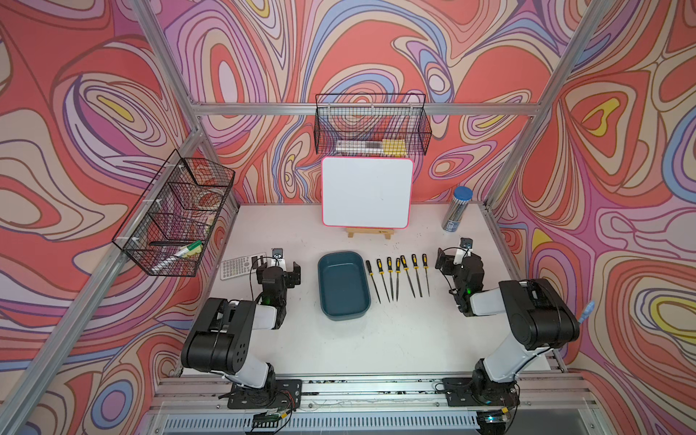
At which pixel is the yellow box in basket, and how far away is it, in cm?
(391, 148), 83.8 cm
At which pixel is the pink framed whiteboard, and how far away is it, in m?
(357, 191), 1.026 m
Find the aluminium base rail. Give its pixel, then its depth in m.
(328, 404), 0.738 m
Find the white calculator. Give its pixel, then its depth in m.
(234, 267), 0.999 m
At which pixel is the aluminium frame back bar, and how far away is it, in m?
(526, 109), 0.912 m
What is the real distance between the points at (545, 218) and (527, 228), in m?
0.105
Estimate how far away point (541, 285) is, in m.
0.535
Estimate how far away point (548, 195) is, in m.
0.893
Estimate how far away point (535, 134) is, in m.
0.960
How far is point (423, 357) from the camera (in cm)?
81.6
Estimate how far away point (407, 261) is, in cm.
102.9
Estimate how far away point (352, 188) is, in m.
1.029
